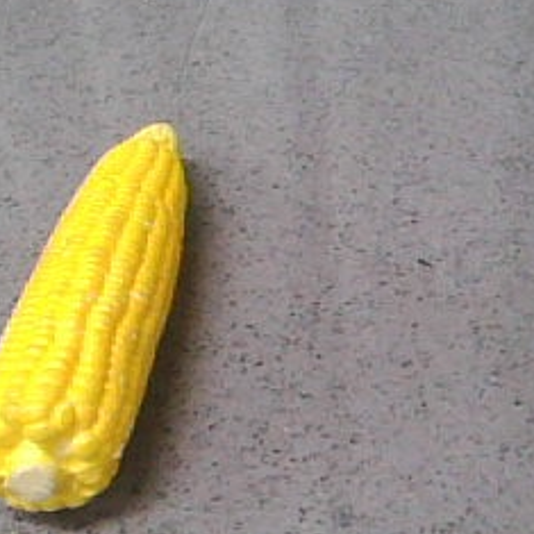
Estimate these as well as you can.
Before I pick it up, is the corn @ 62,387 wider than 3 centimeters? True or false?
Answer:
true
